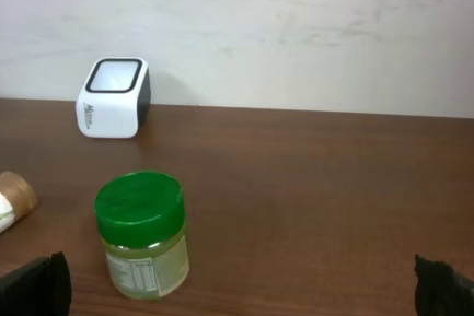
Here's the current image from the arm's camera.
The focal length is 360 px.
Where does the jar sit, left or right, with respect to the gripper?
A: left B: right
A
